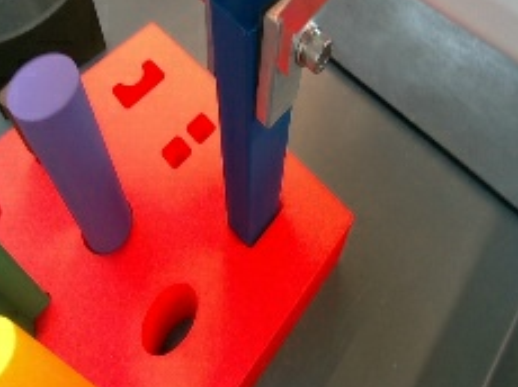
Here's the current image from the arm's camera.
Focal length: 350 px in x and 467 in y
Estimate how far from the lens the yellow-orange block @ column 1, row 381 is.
Roughly 4.2 in.
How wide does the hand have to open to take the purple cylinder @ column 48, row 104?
My estimate is 1.2 in.
